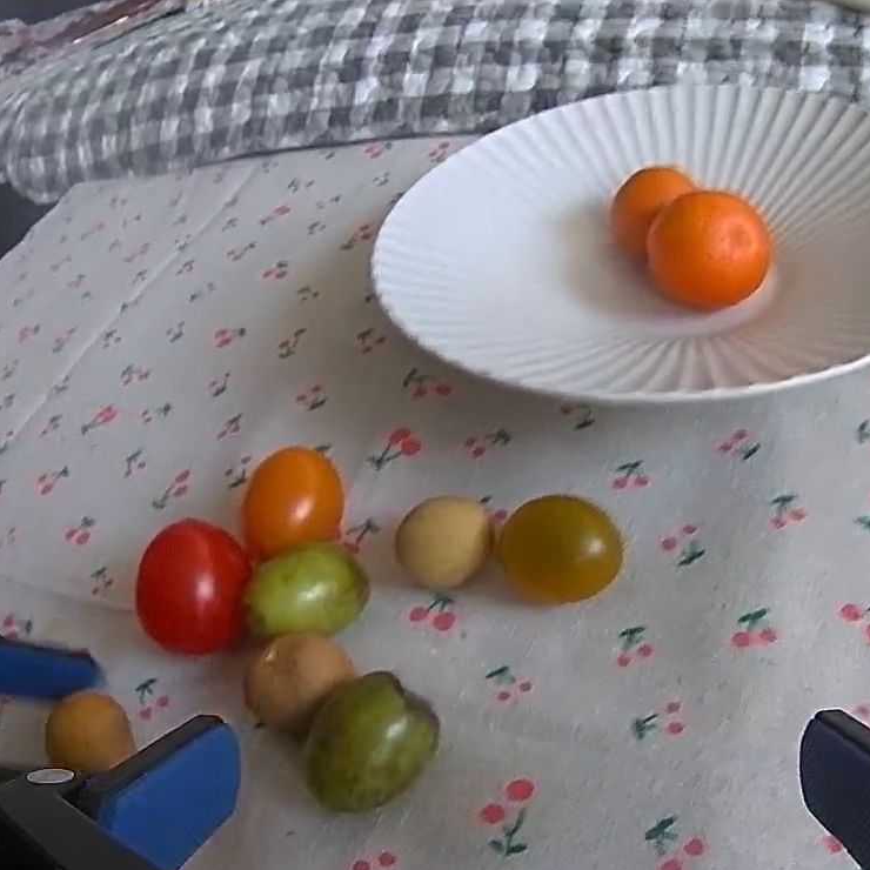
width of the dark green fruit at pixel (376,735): 2.8 cm
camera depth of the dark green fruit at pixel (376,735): 19.0 cm
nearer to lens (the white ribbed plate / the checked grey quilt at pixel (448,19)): The white ribbed plate
